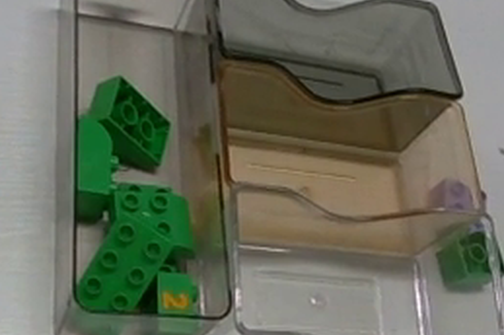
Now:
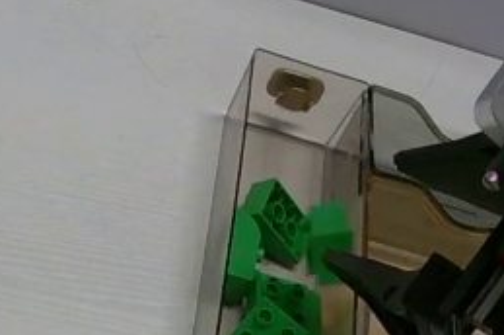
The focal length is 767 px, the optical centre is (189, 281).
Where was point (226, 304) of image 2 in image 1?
[83, 223]
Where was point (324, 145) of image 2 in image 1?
[172, 29]
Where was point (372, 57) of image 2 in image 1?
out of view
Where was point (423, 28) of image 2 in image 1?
out of view
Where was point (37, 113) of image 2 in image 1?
out of view
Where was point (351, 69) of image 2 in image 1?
out of view
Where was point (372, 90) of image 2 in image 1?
out of view
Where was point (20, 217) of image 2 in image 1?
out of view
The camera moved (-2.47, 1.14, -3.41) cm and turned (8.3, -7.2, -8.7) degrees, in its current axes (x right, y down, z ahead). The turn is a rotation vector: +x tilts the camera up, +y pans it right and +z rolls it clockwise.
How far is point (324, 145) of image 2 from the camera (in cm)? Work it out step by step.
Same point in image 1: (172, 29)
Lens distortion: small
With the camera's turn undone = (172, 29) rotated by (-8.3, 7.2, 8.7) degrees = (296, 153)
Shift in x = 296 - 324 = -28 px
Pixels from centre = 296 - 189 = 107 px
Depth = (focal length * move right - pixels from centre * move ahead) / shift = (767 * (-2.47) - 107 * (-3.41)) / (-28) = (-1894.49 - (-364.87)) / (-28) = -1529.62 / (-28) = 54.6 cm
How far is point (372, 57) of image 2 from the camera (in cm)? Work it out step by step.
Same point in image 1: out of view, so can't triangulate
Estimated depth: about 61.4 cm
